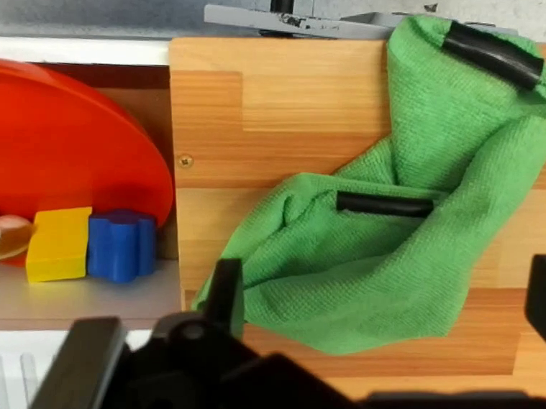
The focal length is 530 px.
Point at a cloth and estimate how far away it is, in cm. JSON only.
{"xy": [449, 146], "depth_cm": 27.1}
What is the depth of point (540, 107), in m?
0.268
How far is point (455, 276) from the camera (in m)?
0.260
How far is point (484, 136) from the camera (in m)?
0.271
